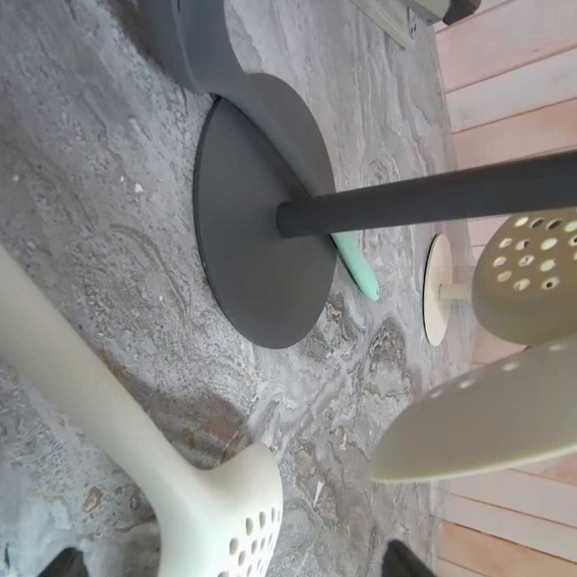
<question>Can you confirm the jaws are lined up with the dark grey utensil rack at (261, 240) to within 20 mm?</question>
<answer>No</answer>
